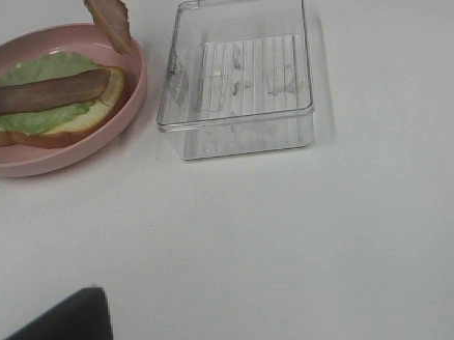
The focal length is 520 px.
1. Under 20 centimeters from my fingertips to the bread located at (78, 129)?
no
